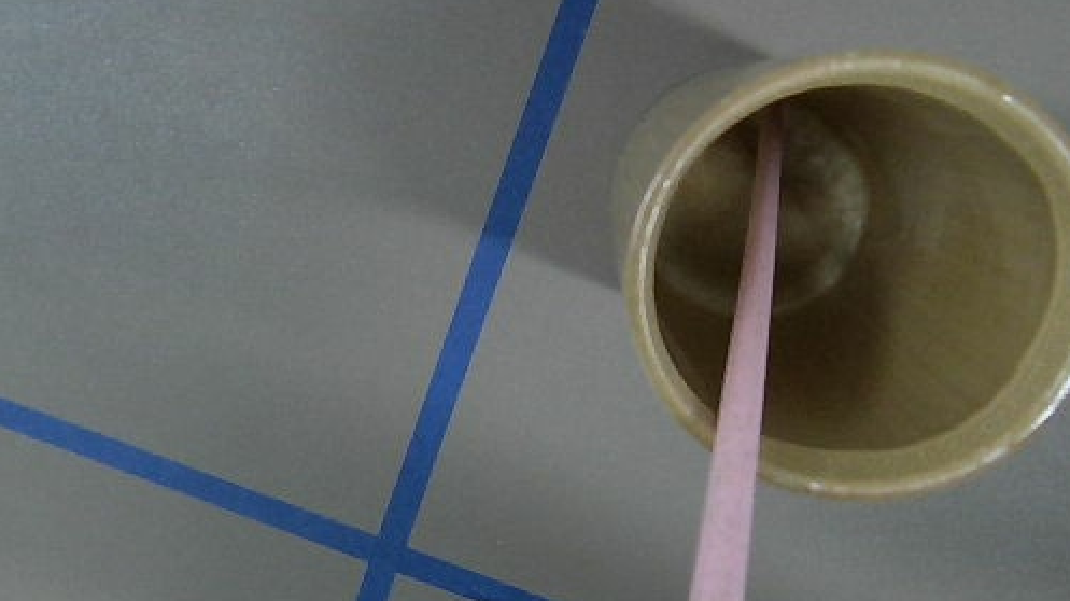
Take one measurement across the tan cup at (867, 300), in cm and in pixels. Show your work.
Physical size: about 7.9 cm
Opposite edges: (842, 54), (888, 493)
Size in pixels = sqrt((888 - 842)^2 + (493 - 54)^2) = 441 px
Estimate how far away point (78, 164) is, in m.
0.319
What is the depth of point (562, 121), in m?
0.300
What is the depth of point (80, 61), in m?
0.313
